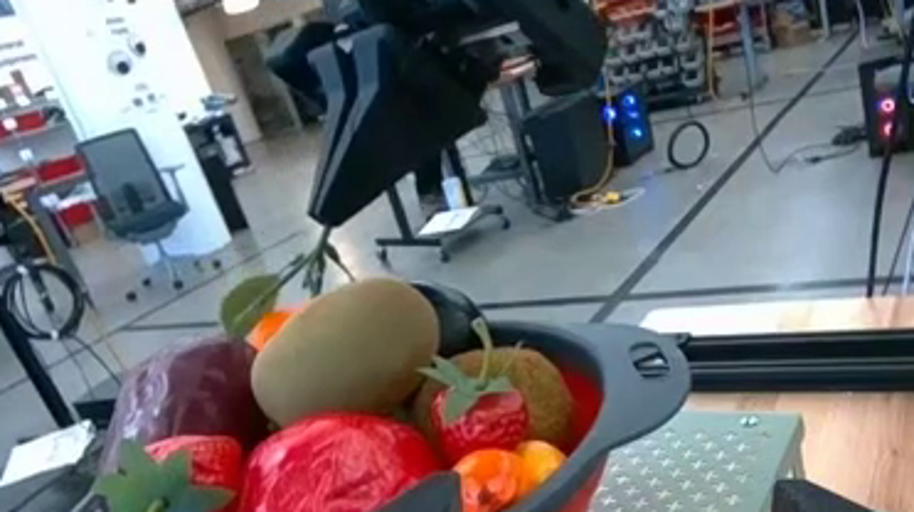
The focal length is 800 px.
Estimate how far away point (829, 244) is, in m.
3.093
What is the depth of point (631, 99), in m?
4.691
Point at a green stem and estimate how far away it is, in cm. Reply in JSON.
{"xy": [158, 505], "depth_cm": 23.1}
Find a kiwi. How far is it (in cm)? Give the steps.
Pixel: (338, 363)
Edge pixels: (254, 359), (436, 341)
Apparent size = sqrt((436 - 254)^2 + (359 - 341)^2) = 183 px
True size ≈ 6.3 cm
Distance = focal length * true size / apparent size = 800 * 6.3 / 183 = 27.5 cm
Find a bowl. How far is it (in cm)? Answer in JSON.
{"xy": [624, 365], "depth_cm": 29.4}
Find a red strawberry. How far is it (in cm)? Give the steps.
Pixel: (476, 409)
Edge pixels: (430, 416), (507, 378)
Apparent size = sqrt((507 - 430)^2 + (416 - 378)^2) = 86 px
True size ≈ 2.8 cm
Distance = focal length * true size / apparent size = 800 * 2.8 / 86 = 26.0 cm
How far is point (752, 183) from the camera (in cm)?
403.0
